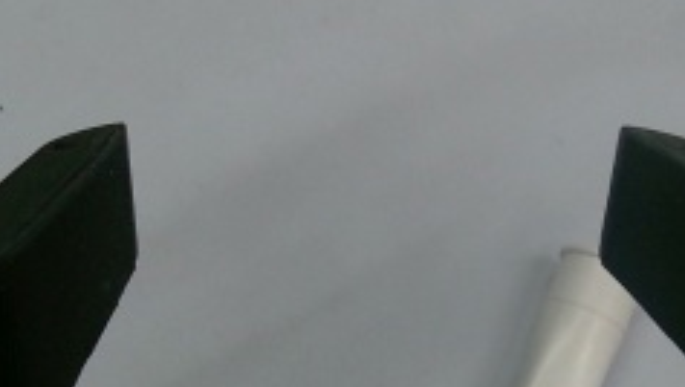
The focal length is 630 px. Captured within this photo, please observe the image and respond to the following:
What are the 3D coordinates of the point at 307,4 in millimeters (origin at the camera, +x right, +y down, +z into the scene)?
(-15, -81, 263)

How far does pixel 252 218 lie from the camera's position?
0.752 ft

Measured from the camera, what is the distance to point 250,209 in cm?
23.1

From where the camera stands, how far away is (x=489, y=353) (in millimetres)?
206

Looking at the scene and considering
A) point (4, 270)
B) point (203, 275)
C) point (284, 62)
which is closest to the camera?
point (4, 270)

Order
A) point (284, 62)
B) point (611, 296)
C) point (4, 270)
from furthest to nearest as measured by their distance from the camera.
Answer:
point (284, 62), point (611, 296), point (4, 270)

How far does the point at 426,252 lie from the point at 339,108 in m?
0.066

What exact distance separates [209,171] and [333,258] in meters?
0.059

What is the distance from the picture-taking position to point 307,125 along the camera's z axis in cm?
24.2

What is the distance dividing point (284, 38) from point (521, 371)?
0.509 ft

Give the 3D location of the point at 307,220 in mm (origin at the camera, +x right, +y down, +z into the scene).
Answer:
(-13, 10, 228)

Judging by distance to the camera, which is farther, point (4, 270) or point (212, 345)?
point (212, 345)

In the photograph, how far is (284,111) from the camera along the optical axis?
0.803ft

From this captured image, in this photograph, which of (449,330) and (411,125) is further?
(411,125)

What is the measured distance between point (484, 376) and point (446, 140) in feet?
0.277

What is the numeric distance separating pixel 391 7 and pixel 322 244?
0.106 m

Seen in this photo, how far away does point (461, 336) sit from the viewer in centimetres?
20.9

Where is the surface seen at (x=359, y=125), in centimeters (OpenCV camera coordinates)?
(0.7, -2.6, 24.0)

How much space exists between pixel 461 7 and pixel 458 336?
0.133 m

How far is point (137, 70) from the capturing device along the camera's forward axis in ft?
0.843

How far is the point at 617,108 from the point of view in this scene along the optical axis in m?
0.235

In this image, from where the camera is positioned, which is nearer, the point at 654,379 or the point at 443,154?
the point at 654,379

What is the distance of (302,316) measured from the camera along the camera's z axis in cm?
21.5
